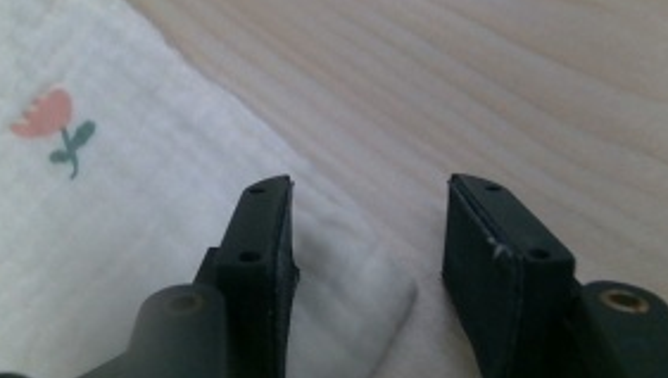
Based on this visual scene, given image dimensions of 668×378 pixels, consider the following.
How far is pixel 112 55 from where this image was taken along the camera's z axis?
0.475 ft

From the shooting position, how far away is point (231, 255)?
0.243 feet

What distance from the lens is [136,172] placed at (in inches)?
5.05

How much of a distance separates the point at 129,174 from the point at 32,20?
0.068 metres

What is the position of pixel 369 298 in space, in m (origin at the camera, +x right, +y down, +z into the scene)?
(0.008, 0.023, 0.110)

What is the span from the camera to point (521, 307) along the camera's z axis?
0.070 metres

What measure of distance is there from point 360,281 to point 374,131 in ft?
0.122

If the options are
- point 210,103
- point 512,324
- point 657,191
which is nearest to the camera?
point 512,324

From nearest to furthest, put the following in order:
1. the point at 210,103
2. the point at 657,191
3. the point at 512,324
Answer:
1. the point at 512,324
2. the point at 657,191
3. the point at 210,103

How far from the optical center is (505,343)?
72 mm

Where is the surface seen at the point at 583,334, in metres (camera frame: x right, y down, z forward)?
(0.031, 0.018, 0.065)

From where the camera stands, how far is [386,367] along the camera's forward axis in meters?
0.104

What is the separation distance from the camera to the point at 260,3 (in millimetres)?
147

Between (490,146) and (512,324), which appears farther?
(490,146)

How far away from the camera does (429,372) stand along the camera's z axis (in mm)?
103

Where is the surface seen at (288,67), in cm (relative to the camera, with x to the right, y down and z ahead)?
(-1.2, -3.2, 13.7)

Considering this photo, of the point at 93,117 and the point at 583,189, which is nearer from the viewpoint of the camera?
the point at 583,189

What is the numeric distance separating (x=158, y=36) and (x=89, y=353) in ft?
0.284

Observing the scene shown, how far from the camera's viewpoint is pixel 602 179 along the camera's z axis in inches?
4.56

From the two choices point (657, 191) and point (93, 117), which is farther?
point (93, 117)

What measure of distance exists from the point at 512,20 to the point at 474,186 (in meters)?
0.068

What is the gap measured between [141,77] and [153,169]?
0.030 meters

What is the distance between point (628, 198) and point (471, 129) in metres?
0.037
